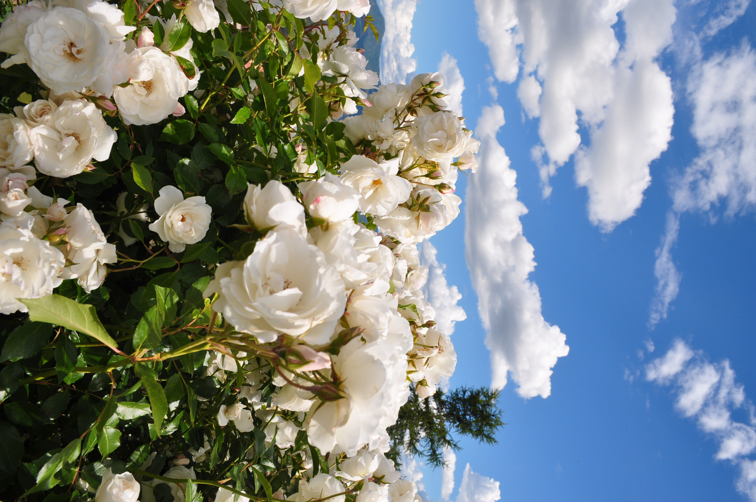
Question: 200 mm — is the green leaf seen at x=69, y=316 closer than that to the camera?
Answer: Nope

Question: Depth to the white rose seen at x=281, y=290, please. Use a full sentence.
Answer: The photo places the white rose seen at x=281, y=290 at a depth of 242 mm.

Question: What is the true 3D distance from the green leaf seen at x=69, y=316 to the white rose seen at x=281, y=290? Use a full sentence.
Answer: A straight line from the green leaf seen at x=69, y=316 to the white rose seen at x=281, y=290 would be 121 mm long.

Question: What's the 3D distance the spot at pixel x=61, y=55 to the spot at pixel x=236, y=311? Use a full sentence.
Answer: In the real scene, the spot at pixel x=61, y=55 and the spot at pixel x=236, y=311 are separated by 216 mm, point to point.

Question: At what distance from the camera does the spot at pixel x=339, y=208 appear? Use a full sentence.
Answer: The range from the camera to the spot at pixel x=339, y=208 is 284 mm.

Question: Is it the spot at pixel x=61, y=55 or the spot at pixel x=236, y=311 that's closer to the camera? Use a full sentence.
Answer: From the camera's viewpoint, the closer of the spot at pixel x=61, y=55 and the spot at pixel x=236, y=311 is the spot at pixel x=236, y=311.

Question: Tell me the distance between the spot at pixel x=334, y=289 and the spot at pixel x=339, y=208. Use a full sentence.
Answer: A straight line from the spot at pixel x=334, y=289 to the spot at pixel x=339, y=208 would be 65 mm long.

